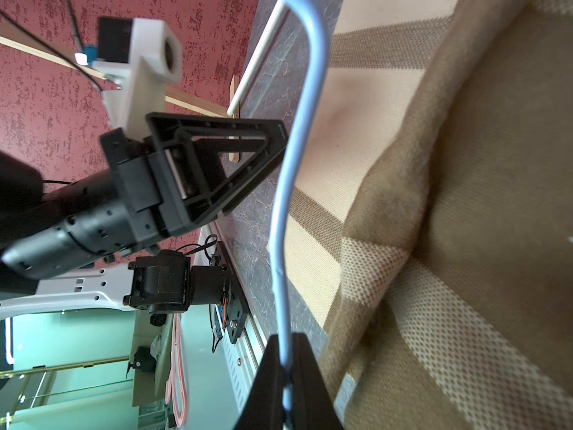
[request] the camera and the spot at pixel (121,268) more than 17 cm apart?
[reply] Yes
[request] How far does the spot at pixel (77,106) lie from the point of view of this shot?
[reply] Approximately 50.9 cm
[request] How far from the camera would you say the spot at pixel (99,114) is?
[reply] Approximately 53.0 cm
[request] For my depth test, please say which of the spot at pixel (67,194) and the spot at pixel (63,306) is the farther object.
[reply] The spot at pixel (63,306)
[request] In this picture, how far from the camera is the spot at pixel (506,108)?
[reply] Approximately 9.4 cm
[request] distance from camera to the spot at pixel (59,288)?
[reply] Approximately 33.3 cm
